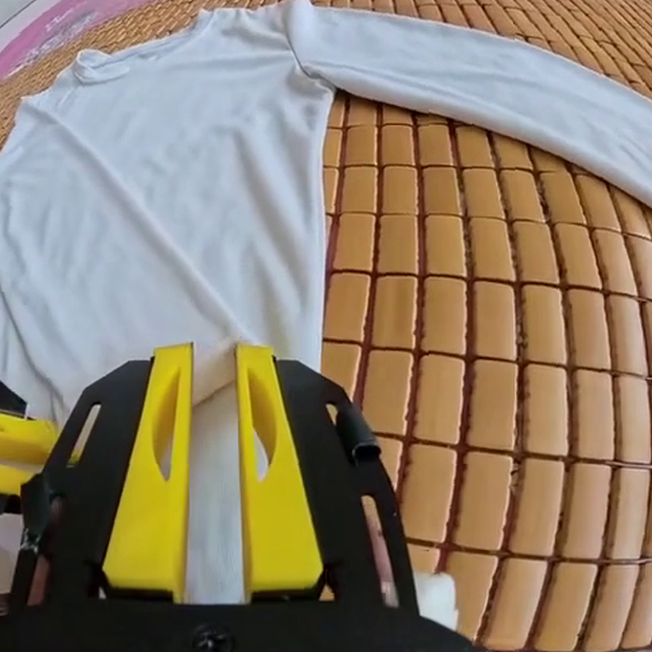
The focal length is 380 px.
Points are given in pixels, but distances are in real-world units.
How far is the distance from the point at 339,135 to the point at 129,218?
0.159 m

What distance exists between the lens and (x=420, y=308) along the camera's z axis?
185 millimetres

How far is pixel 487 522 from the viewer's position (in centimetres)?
14.1

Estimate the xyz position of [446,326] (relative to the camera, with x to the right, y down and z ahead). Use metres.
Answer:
(0.057, 0.000, 0.179)

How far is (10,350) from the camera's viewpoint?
20.5cm

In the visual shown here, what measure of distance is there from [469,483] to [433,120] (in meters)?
0.221

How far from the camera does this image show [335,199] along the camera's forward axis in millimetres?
223

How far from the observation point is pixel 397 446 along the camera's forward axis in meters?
0.159

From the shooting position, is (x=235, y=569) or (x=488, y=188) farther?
(x=488, y=188)

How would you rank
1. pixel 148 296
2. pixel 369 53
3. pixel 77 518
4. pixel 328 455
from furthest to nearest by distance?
pixel 369 53
pixel 148 296
pixel 328 455
pixel 77 518

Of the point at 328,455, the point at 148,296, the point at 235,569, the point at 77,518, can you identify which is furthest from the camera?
the point at 148,296

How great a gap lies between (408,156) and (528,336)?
0.128 meters

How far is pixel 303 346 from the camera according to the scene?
182mm

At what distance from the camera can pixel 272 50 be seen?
32.4cm

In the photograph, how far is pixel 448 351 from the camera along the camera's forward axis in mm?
174

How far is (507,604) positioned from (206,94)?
0.409 metres

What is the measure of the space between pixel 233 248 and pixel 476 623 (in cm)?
22.1

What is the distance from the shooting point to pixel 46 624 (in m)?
0.033

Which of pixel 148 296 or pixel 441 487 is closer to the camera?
pixel 441 487

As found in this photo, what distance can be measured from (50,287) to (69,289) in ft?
0.071

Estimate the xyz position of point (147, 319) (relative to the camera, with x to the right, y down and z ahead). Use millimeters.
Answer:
(-103, -4, 202)

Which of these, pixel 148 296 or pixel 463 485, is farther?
pixel 148 296

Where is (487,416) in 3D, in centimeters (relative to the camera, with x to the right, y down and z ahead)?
(7.2, 3.7, 15.9)
